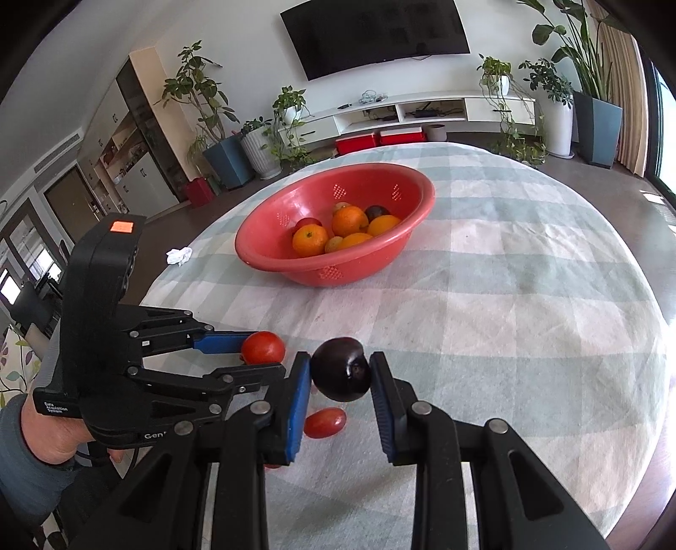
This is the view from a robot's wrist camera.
For the log: distance between the surface at (x=164, y=249) and the surface at (x=502, y=179)? Roughly is fine.
9 feet
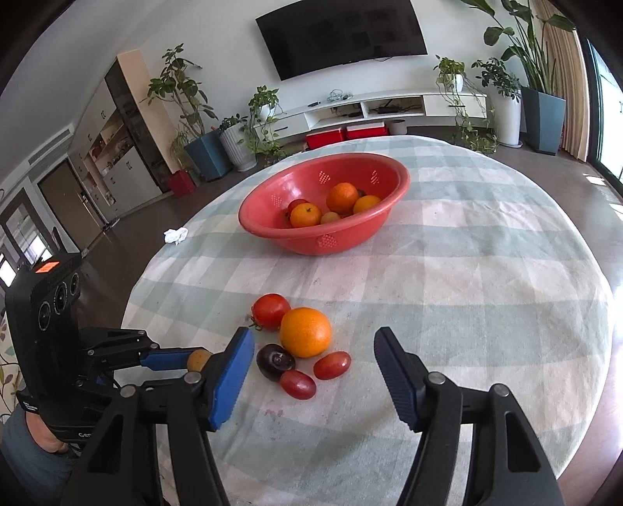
For the log: distance between the surface at (x=282, y=316) and the surface at (x=485, y=120)? Roughly is fine.
7 feet
